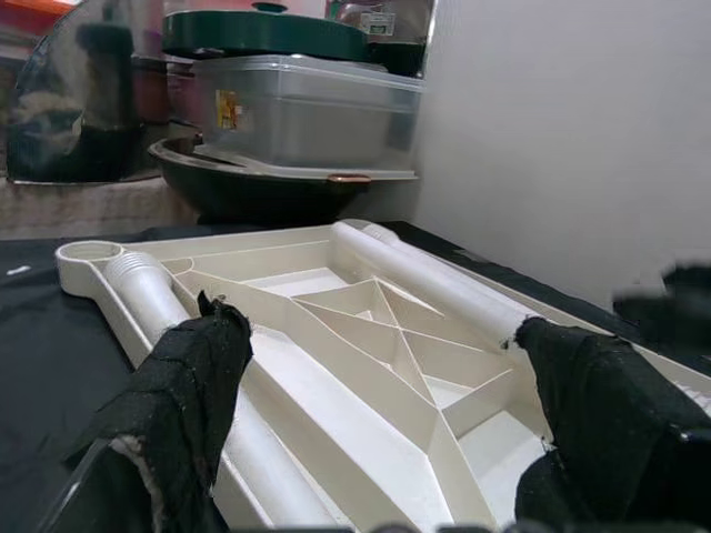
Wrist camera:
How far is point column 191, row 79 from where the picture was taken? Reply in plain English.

Its depth is about 84 cm.

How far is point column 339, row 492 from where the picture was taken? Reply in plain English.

Its depth is about 22 cm.

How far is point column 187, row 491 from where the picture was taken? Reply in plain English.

Its depth is about 7 cm.

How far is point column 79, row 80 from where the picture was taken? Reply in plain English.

Its depth is about 75 cm.

